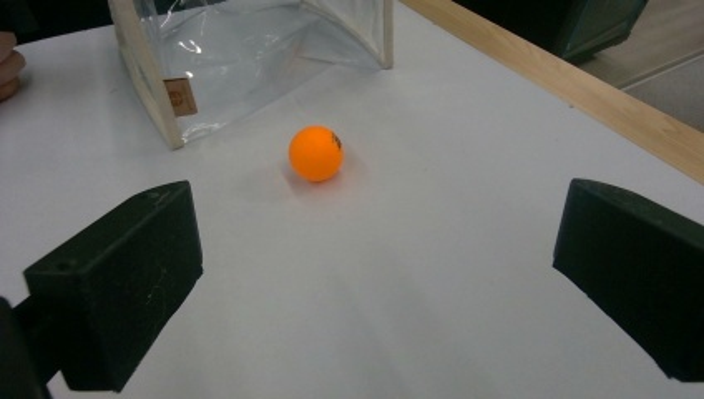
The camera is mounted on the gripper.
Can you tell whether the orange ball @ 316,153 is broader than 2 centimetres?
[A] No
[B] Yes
[B]
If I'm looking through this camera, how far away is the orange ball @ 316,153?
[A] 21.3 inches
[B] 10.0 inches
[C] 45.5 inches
[B]
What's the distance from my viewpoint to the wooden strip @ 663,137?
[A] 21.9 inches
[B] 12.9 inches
[B]
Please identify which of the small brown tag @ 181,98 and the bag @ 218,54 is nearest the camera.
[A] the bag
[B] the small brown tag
[B]
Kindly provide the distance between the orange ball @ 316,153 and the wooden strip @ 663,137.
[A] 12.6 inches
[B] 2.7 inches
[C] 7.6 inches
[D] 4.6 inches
[A]
